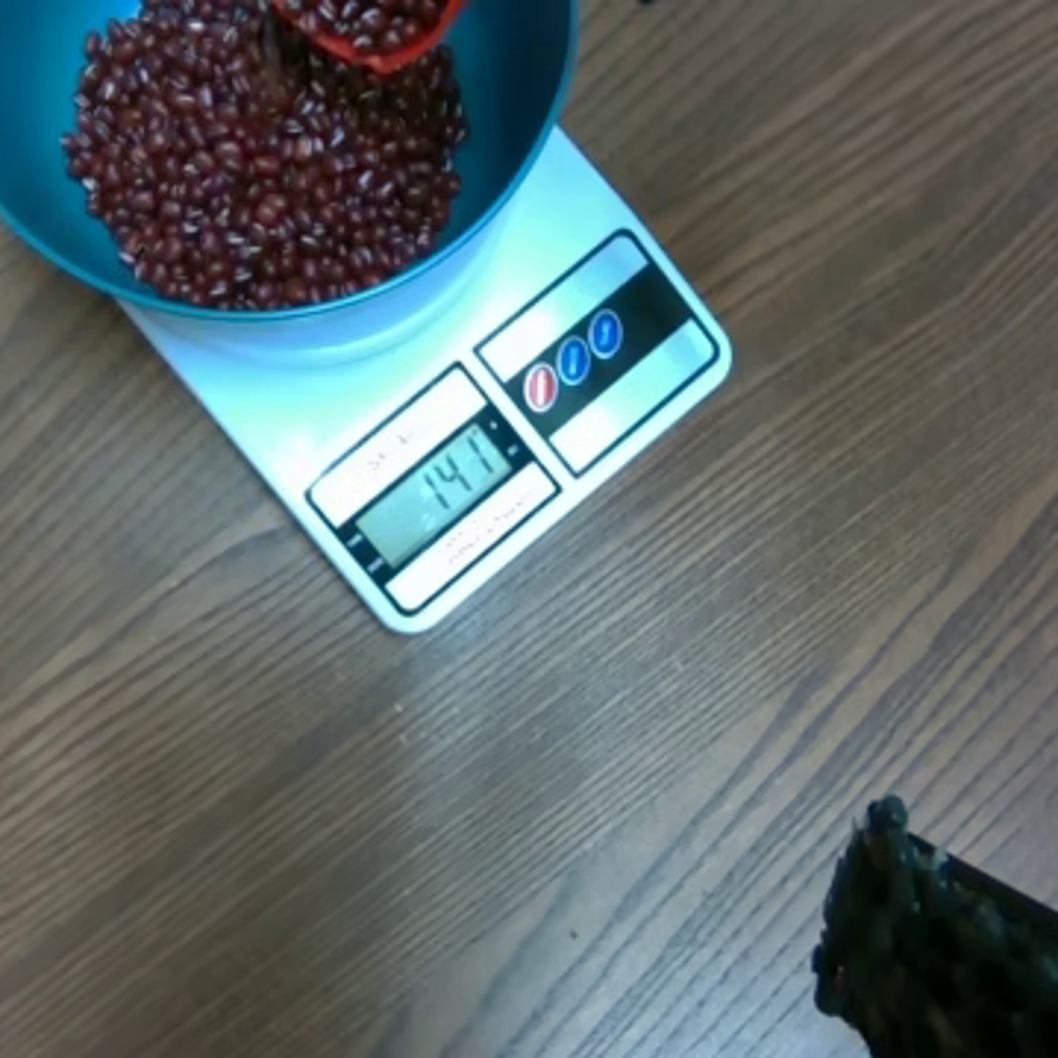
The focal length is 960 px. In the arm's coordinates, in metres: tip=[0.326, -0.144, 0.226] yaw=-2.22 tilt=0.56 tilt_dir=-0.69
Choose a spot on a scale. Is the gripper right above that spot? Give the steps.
Scale: at (630, 398)
Where the gripper would land: (374, 702)
Gap right in the picture ~ 0.085 m
Gap up in the picture ~ 0.103 m
Picture right, in the arm's axes = (cos(yaw), sin(yaw)) = (cos(-2.22), sin(-2.22)) = (-0.605, -0.797)
Picture up, in the arm's axes = (-sin(yaw), cos(yaw)) = (0.797, -0.605)
Move = gap right * picture right + gap up * picture up = 0.085 * (-0.605, -0.797) + 0.103 * (0.797, -0.605) = (0.031, -0.130) m
New position = tip + move = (0.326, -0.144) + (0.031, -0.130) = (0.357, -0.274) m
Distance to move = sqrt(0.031**2 + (-0.130)**2) = 0.134 m
Lined up (within 0.02 m)? 0.134 >= 0.02, so no
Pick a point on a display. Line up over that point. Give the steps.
Display: at (436, 480)
Where the gripper would land: (374, 702)
Gap right in the picture ~ 0.019 m
Gap up in the picture ~ 0.074 m
Picture right, in the arm's axes = (cos(yaw), sin(yaw)) = (cos(-2.22), sin(-2.22)) = (-0.605, -0.797)
Picture up, in the arm's axes = (-sin(yaw), cos(yaw)) = (0.797, -0.605)
Move = gap right * picture right + gap up * picture up = 0.019 * (-0.605, -0.797) + 0.074 * (0.797, -0.605) = (0.047, -0.060) m
New position = tip + move = (0.326, -0.144) + (0.047, -0.060) = (0.373, -0.204) m
Distance to move = sqrt(0.047**2 + (-0.060)**2) = 0.076 m
Lined up to begin with (within 0.02 m)? 0.076 >= 0.02, so no
